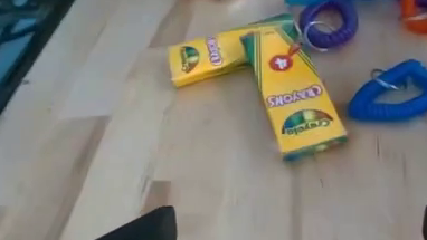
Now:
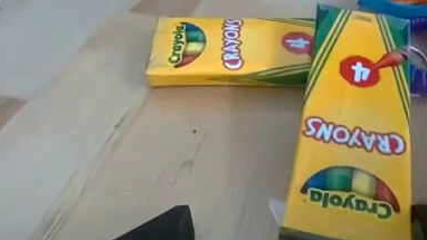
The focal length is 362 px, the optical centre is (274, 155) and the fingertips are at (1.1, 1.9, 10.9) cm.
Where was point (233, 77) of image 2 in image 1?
[220, 69]
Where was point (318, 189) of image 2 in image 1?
[289, 128]
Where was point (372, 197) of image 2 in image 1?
[316, 119]
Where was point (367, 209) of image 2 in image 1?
[317, 126]
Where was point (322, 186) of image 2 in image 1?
[291, 126]
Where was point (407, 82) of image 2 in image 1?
[309, 54]
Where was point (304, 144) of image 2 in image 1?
[272, 112]
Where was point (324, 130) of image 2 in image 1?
[278, 100]
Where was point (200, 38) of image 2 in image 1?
[195, 53]
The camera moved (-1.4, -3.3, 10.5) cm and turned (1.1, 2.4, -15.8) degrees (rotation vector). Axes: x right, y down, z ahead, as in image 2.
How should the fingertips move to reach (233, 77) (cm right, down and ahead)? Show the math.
Match in image 1: (220, 69)
Lens distortion: small
Without the rotation = (220, 69) rotated by (-1.1, -2.4, 15.8) degrees = (229, 62)
Parallax in y = 62 − 77 = -15 px
Pixels from centre = 62 − 155 = -93 px
Depth = (focal length × move down − pixels from centre × move ahead) / parallax = (362 × (-3.3) − (-93) × 10.5) / (-15) = (-1194.6 − (-976.5)) / (-15) = -218.1 / (-15) = 14.5 cm
Right of the camera = (x − centre x) × depth / focal length = (233 − 274) × 14.5 / 362 = -1.6 cm
Down from the camera = (y − centre y) × depth / focal length = (77 − 155) × 14.5 / 362 = -3.1 cm
From the fingertips = (right, down, depth) − fingertips = (-1.6, -3.1, 14.5) − (1.1, 1.9, 10.9) = (-2.7, -5.0, 3.6) cm
Between the fingers? no
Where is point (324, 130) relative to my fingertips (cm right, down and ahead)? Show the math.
Match in image 1: (278, 100)
Lens distortion: small
Without the rotation = (278, 100) rotated by (-1.1, -2.4, 15.8) degrees = (277, 108)
Parallax in x = 277 − 324 = -47 px
Pixels from centre = 277 − 274 = 3 px
Depth = (focal length × move right − pixels from centre × move ahead) / parallax = (362 × (-1.4) − 3 × 10.5) / (-47) = (-506.8 − 31.5) / (-47) = -538.3 / (-47) = 11.5 cm
Right of the camera = (x − centre x) × depth / focal length = (324 − 274) × 11.5 / 362 = 1.6 cm
Down from the camera = (y − centre y) × depth / focal length = (130 − 155) × 11.5 / 362 = -0.8 cm
From the fingertips = (right, down, depth) − fingertips = (1.6, -0.8, 11.5) − (1.1, 1.9, 10.9) = (0.5, -2.7, 0.6) cm
Between the fingers? no
